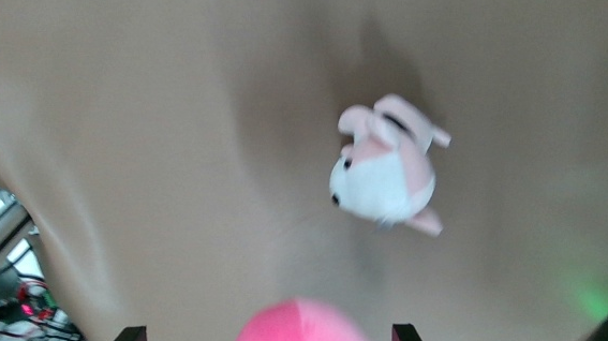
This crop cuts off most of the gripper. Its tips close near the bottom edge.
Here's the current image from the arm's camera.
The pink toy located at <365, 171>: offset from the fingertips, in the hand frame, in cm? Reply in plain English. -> The TCP reaches the pink toy located at <365, 171> after a tool-frame translation of 9.0 centimeters to the right, 3.5 centimeters up and 31.1 centimeters forward.
